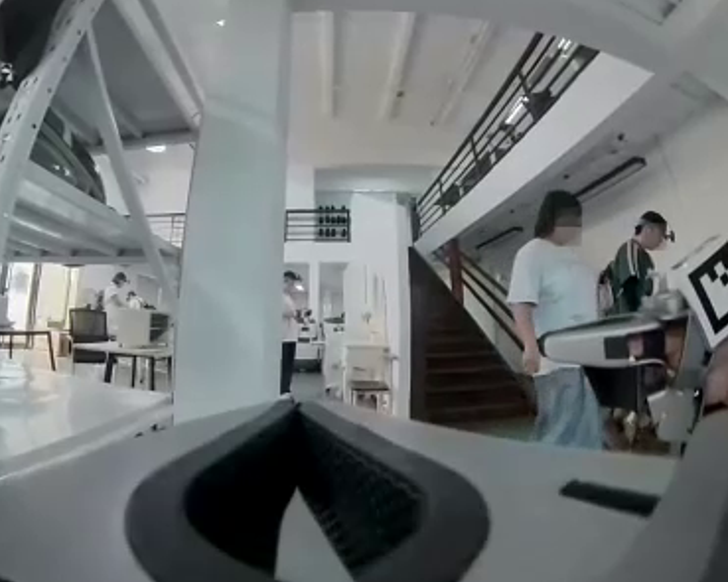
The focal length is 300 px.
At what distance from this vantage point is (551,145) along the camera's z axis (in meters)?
2.492

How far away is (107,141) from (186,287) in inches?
14.02

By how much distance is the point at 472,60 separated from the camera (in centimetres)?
476.5

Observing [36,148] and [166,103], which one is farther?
[166,103]

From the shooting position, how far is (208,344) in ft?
1.948

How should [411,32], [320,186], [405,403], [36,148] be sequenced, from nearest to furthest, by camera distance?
1. [36,148]
2. [405,403]
3. [411,32]
4. [320,186]

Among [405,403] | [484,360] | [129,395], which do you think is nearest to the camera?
[129,395]

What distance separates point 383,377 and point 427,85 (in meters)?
6.004

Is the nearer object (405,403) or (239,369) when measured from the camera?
(239,369)

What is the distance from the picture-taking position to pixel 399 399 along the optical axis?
8.437ft

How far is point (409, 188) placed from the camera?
22.372ft

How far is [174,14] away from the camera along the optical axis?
2.661 feet

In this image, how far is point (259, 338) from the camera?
0.614 m

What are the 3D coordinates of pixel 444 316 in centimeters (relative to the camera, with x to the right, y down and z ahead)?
(111.5, 35.7, 417.3)

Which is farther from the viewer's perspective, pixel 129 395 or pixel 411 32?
pixel 411 32

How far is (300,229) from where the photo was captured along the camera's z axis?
252.35 inches

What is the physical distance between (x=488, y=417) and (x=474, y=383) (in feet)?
1.404

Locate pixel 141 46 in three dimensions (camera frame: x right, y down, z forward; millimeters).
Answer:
(-473, -553, 410)

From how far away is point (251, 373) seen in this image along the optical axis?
603 millimetres

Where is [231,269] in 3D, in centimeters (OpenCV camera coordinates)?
(-29.3, -4.6, 61.6)

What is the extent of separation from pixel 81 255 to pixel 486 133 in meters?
4.647

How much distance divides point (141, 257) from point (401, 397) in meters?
2.344

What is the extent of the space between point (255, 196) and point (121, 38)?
1.631 feet
